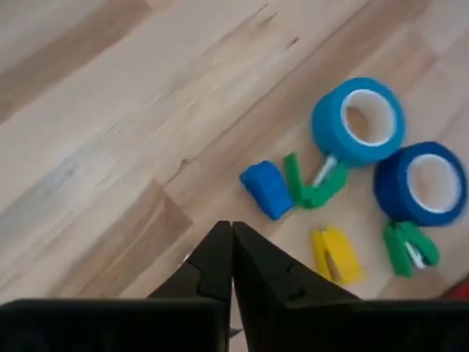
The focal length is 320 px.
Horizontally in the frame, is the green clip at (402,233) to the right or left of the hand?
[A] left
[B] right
[B] right
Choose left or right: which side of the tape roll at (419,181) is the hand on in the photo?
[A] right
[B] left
[B] left
